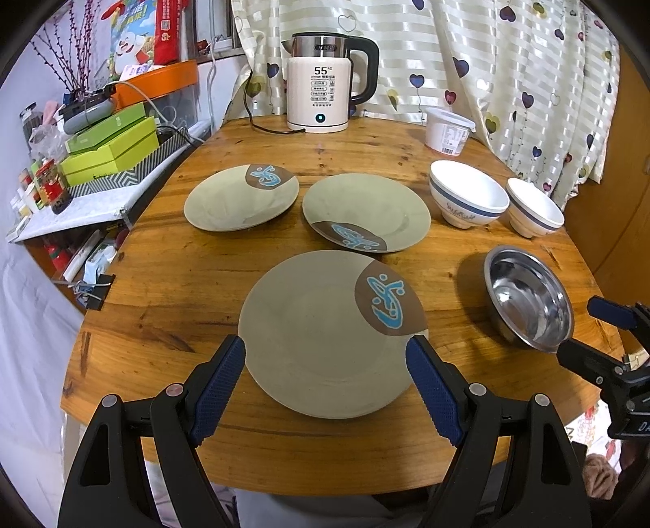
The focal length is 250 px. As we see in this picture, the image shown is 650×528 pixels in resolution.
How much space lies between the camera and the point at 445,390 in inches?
2.84

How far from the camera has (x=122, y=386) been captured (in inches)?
5.97

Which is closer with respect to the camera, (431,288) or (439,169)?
(431,288)

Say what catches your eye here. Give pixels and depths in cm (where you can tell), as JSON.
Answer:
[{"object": "white lidded tub", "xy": [447, 130], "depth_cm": 41.0}, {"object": "heart-print curtain", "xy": [508, 60]}, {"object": "electric kettle", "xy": [325, 85], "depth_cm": 40.5}, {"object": "round wooden table", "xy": [171, 292], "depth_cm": 21.8}]

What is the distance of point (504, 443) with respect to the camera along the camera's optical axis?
0.129 meters

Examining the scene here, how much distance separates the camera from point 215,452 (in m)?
0.133

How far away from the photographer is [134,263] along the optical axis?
240 mm

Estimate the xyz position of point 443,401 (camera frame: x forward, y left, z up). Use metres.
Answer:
(0.071, -0.042, -0.045)

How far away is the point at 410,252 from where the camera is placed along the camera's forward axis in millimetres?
260

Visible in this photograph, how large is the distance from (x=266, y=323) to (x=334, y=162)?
0.993 feet

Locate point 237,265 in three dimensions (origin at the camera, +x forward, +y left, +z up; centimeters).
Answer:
(24.2, 8.7, 0.7)

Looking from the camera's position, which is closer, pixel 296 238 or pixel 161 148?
pixel 296 238

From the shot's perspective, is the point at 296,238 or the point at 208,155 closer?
the point at 296,238

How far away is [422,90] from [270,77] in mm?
443

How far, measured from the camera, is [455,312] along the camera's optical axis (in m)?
0.213

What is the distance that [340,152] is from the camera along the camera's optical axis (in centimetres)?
41.7

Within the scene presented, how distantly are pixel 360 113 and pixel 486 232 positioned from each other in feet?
1.678

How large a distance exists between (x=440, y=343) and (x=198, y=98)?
866 mm
